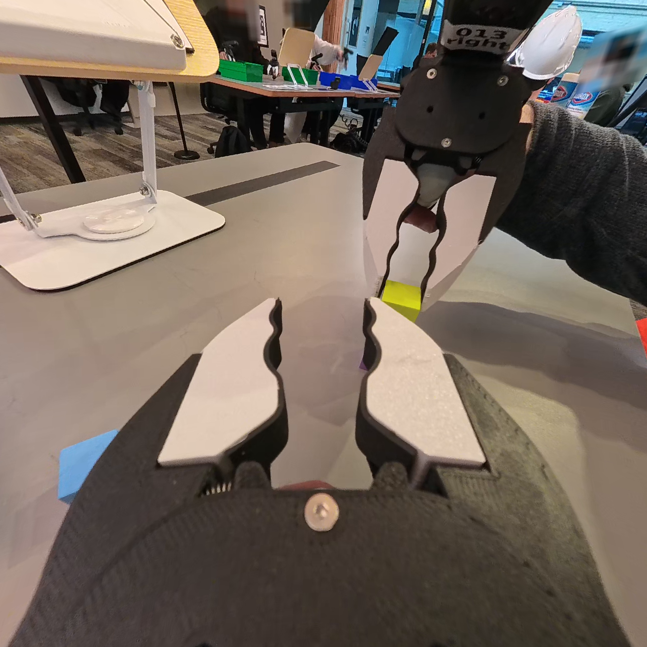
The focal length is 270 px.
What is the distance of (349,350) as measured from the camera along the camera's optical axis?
244 millimetres

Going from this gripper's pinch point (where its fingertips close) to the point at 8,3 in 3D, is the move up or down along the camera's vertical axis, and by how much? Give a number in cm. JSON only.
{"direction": "up", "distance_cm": 21.4}

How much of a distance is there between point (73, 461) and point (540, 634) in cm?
18.7

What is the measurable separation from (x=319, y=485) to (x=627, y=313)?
0.435 metres

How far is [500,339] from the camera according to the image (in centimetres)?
27.7

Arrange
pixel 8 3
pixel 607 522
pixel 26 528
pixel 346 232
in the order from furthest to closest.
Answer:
1. pixel 346 232
2. pixel 8 3
3. pixel 607 522
4. pixel 26 528

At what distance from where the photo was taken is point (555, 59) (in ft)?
3.613

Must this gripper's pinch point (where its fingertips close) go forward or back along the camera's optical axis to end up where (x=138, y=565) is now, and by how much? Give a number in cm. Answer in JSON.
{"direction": "back", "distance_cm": 10.0}

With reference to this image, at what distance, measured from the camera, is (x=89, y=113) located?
3015 mm

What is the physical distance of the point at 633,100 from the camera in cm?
139.4

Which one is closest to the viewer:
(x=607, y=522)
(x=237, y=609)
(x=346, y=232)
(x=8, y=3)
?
(x=237, y=609)

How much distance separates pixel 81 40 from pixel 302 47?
106.57 inches

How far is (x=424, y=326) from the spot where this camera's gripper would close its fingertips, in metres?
0.172

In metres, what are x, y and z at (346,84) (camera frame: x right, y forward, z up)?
(0.238, 2.796, 2.463)

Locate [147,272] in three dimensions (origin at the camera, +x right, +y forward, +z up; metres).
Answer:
(-0.187, 0.289, 0.055)

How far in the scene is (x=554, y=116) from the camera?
0.676 feet

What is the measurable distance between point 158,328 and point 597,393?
391 millimetres

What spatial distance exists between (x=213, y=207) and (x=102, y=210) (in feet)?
0.460

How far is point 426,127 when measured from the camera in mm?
169

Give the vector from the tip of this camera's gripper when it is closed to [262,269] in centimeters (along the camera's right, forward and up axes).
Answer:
(-7.1, 17.3, 5.3)

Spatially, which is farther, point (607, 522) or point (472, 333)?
point (472, 333)

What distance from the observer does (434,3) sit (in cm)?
387.5

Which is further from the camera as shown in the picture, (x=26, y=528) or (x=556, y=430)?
(x=556, y=430)

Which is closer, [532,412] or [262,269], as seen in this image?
[532,412]

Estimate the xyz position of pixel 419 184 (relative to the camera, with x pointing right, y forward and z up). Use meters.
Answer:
(0.062, 0.176, 0.090)

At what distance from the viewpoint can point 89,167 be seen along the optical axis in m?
2.308

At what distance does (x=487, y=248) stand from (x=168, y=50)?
45.9 cm
